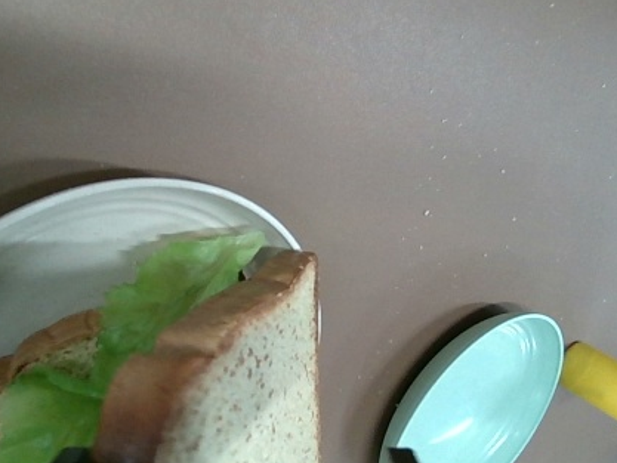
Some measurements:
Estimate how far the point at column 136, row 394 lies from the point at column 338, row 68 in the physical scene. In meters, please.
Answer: 0.188 meters
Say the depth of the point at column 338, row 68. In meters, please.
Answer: 0.271 meters
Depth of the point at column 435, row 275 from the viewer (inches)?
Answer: 15.0 inches
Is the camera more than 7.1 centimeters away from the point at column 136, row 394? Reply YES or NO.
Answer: YES
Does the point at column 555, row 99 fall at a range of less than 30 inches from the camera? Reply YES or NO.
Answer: YES
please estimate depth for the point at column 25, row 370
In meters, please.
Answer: 0.211 meters
